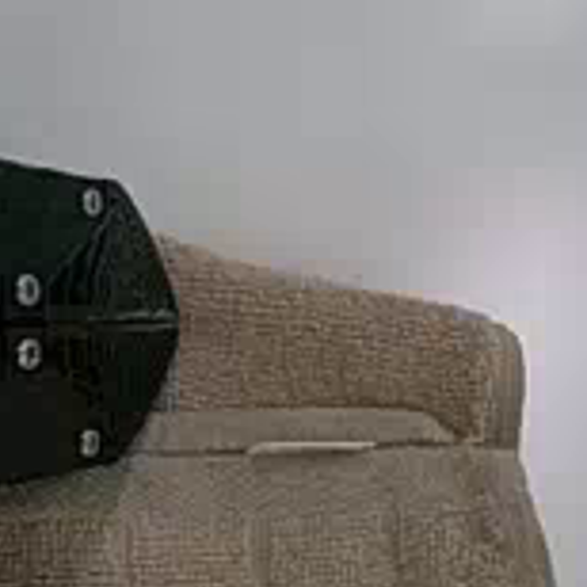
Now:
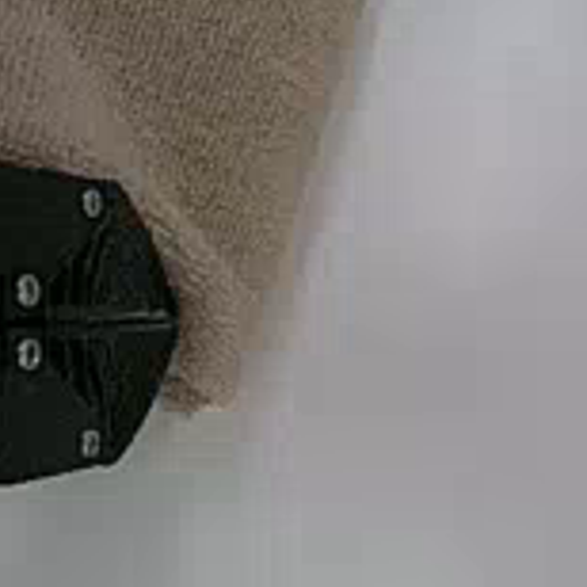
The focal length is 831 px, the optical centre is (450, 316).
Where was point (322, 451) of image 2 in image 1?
out of view
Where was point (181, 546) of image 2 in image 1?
out of view
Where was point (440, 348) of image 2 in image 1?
out of view
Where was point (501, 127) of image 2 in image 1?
out of view
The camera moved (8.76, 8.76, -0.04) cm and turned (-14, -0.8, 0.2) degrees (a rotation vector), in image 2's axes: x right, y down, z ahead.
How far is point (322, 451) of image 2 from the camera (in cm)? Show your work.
In image 1: out of view, so can't triangulate
Depth by eye ~ 26.2 cm
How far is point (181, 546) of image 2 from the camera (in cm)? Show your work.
In image 1: out of view, so can't triangulate
Depth by eye ~ 23.2 cm
